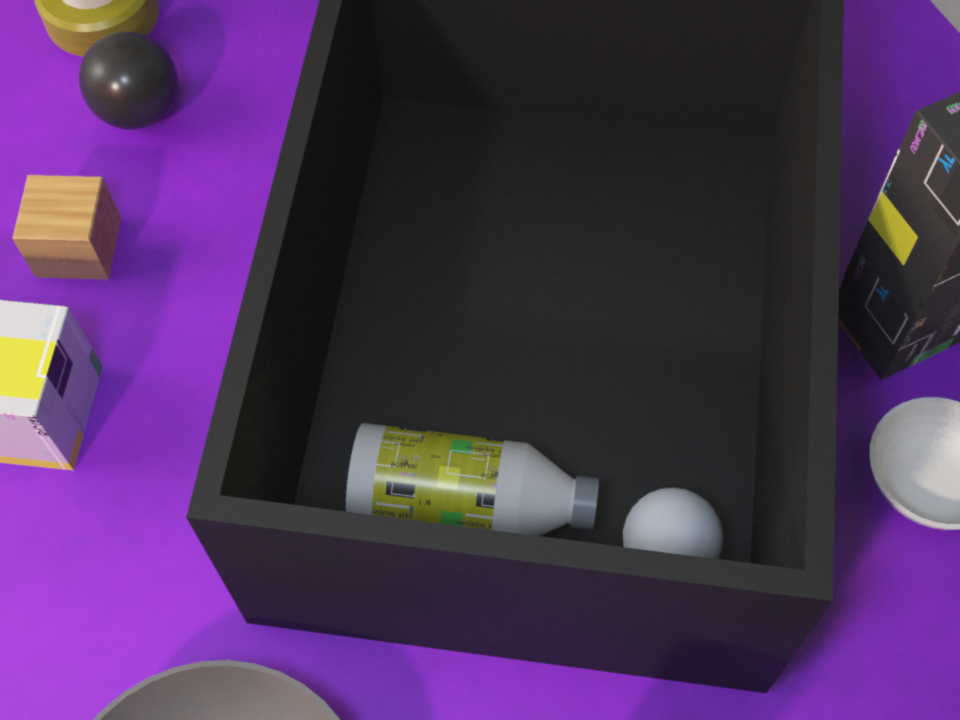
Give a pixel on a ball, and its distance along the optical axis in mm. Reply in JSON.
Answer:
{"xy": [674, 524], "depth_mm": 739}

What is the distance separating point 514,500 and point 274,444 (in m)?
0.137

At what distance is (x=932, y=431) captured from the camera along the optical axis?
0.820 m

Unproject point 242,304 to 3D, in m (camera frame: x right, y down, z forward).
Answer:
(-0.121, -0.028, 0.680)

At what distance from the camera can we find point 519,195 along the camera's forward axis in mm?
911

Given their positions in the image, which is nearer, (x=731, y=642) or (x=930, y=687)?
(x=731, y=642)

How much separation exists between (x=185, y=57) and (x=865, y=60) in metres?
0.493

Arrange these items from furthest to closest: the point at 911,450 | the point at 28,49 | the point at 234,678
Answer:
the point at 28,49, the point at 911,450, the point at 234,678

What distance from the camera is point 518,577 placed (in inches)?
25.06

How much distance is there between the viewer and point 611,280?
0.879 metres

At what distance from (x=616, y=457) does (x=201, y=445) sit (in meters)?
0.257

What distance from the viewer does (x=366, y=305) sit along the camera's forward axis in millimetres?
872

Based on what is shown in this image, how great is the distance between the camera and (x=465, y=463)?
0.754 m

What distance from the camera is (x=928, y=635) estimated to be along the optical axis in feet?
2.522

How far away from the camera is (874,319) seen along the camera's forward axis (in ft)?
2.689

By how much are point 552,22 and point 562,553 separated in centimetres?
39.1

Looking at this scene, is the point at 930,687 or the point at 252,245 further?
the point at 252,245

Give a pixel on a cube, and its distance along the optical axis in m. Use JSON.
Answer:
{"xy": [67, 227], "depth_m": 0.848}

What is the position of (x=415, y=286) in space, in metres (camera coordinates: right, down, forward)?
(-0.042, -0.048, 0.879)
